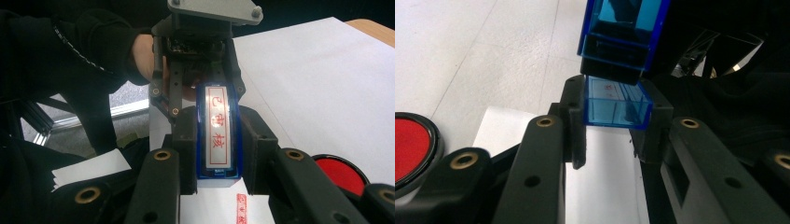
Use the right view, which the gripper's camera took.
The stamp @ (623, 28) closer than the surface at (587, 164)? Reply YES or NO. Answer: YES
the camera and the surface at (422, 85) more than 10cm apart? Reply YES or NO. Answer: YES
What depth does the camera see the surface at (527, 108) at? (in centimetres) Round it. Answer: 21cm
